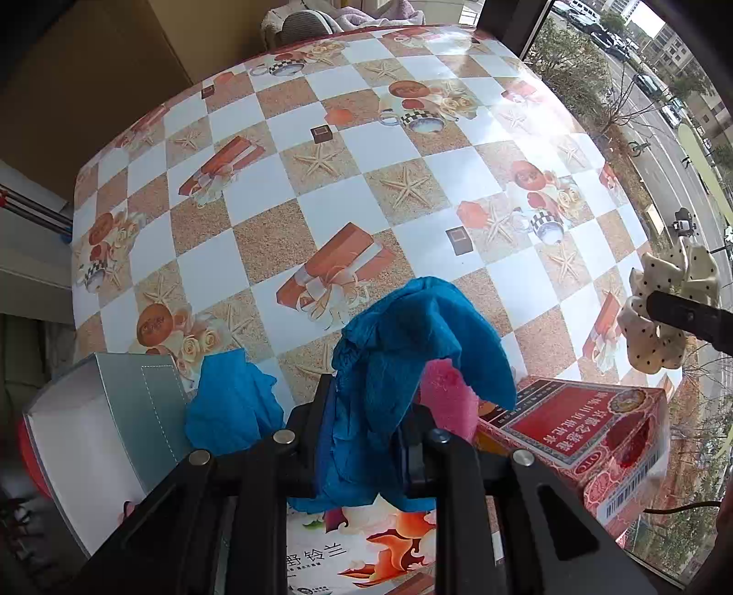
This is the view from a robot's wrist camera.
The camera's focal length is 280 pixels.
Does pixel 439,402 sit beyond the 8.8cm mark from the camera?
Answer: Yes.
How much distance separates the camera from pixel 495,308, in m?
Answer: Roughly 0.230m from the viewpoint.
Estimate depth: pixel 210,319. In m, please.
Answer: Estimated at 0.226m.
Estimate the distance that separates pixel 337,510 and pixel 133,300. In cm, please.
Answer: 27.6cm or so.
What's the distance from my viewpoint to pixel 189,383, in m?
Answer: It's roughly 0.218m from the lens.
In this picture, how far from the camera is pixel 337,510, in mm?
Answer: It's roughly 148mm from the lens.
